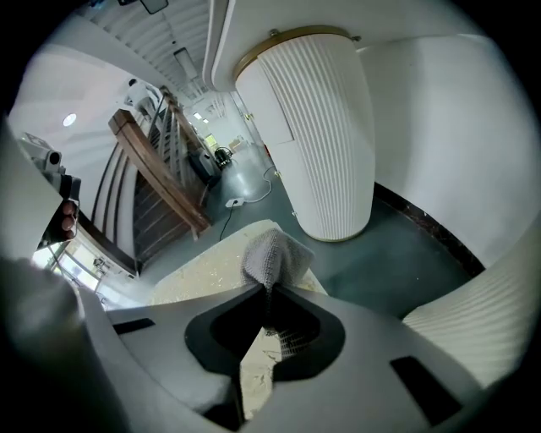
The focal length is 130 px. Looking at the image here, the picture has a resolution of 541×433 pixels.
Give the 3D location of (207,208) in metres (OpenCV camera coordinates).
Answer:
(-0.804, -0.114, 1.518)

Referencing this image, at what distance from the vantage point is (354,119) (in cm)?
23.5

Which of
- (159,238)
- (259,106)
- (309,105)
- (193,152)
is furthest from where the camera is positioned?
(193,152)

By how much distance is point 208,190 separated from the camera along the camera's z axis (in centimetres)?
197.3

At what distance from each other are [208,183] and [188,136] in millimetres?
1193

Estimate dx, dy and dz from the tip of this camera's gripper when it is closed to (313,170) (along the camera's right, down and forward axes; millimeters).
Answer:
(130, -190, 240)

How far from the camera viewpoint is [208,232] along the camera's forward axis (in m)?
1.11

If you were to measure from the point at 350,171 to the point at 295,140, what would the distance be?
0.18 metres

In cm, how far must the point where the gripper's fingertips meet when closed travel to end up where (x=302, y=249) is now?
4.8

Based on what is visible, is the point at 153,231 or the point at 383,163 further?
the point at 153,231

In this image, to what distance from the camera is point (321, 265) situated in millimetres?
536

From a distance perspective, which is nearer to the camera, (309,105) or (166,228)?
(309,105)

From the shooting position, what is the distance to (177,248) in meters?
1.15

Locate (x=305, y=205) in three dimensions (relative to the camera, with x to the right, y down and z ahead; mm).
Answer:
(135, -48, 484)

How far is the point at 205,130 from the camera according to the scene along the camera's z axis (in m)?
3.95

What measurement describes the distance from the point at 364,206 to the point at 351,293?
34.3 cm

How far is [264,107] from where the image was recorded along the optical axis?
27.2cm

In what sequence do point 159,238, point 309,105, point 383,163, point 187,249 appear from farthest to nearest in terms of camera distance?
point 159,238 → point 187,249 → point 383,163 → point 309,105

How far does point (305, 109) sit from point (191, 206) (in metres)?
1.12

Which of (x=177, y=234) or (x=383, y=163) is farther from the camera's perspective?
(x=177, y=234)

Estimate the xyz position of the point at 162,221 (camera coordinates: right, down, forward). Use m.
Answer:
(-1.308, 0.044, 1.271)

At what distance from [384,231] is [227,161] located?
3.80 metres

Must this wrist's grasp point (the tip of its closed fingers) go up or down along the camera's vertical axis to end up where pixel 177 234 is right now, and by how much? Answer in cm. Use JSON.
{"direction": "down", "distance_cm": 14.2}

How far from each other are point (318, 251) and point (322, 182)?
14.20 inches

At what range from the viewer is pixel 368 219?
519mm

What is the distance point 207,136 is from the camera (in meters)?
4.08

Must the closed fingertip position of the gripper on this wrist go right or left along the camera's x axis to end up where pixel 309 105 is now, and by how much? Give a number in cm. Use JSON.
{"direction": "right", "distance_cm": 9.4}
